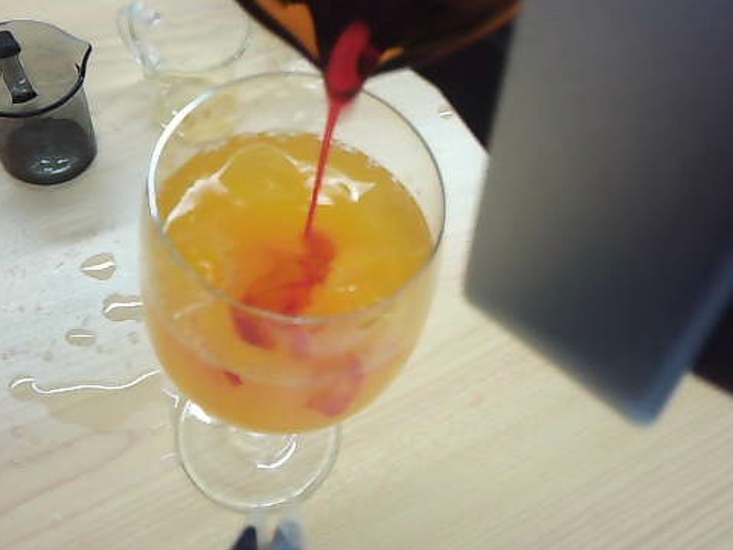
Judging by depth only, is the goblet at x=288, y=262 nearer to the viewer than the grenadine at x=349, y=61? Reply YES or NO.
NO

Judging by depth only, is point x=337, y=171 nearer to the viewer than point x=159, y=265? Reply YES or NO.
NO

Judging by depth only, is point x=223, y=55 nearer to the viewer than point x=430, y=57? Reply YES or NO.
NO

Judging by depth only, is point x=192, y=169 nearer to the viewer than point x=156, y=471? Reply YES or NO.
YES

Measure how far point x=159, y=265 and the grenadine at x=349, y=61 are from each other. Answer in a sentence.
I get 6.6cm.

